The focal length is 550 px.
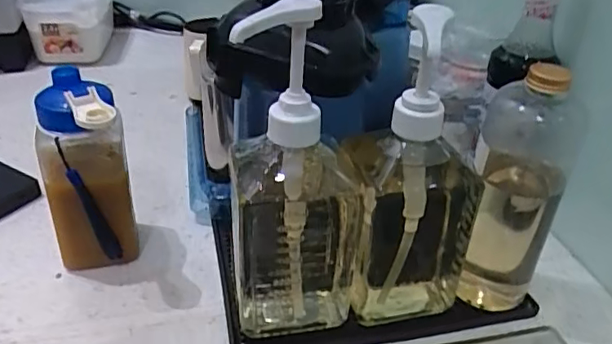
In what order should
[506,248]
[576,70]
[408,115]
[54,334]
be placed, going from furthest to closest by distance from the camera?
[576,70]
[506,248]
[54,334]
[408,115]

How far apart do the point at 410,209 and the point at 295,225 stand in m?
0.104

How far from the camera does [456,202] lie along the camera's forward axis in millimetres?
475

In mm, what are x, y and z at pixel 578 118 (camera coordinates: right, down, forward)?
(330, -65, 671)

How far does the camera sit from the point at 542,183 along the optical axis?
1.577 feet

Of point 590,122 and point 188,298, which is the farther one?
point 590,122

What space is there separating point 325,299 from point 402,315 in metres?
0.074

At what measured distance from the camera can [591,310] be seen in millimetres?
551

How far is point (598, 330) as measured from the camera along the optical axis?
0.529 m

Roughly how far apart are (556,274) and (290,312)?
0.985 ft

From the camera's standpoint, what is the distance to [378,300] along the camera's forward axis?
503mm

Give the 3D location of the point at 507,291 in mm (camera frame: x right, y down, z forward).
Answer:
(198, 117, 543)

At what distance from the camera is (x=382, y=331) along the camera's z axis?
506 mm

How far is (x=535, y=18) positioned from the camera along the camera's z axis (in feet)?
1.907

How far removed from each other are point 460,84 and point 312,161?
0.296 meters

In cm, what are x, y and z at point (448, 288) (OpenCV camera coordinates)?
(13.5, 11.1, 52.4)

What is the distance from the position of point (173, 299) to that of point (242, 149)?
17.5cm

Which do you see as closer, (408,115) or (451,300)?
(408,115)

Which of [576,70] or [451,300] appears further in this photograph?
[576,70]

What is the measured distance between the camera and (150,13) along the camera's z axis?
103.8cm

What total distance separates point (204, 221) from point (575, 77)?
1.500ft

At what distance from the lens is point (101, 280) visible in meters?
0.549

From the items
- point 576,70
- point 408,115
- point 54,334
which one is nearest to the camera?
point 408,115
